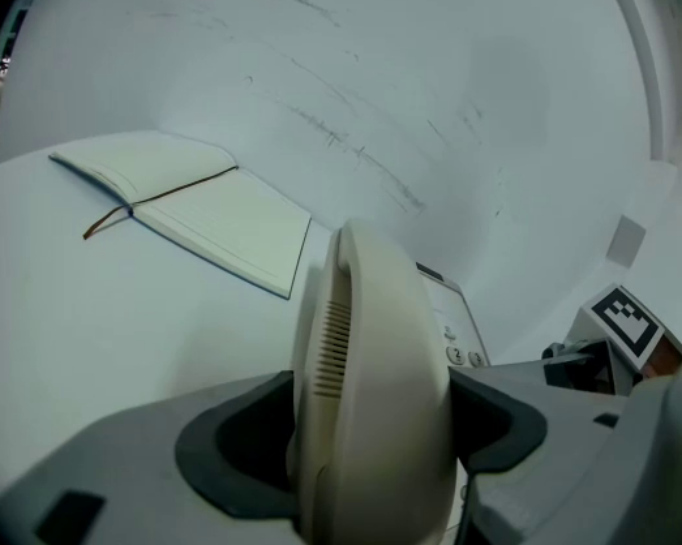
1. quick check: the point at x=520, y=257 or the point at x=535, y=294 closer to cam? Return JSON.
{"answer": "point at x=520, y=257"}
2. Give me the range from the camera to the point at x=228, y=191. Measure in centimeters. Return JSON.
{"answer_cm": 22.3}
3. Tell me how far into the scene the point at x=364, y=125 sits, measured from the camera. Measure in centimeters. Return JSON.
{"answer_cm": 27.2}
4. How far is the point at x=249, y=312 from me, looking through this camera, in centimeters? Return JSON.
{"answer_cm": 13.7}
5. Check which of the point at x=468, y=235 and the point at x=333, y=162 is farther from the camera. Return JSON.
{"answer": "point at x=468, y=235"}
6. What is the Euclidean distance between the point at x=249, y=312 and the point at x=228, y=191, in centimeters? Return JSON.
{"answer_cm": 17.2}
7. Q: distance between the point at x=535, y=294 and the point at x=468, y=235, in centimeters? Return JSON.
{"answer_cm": 47.2}
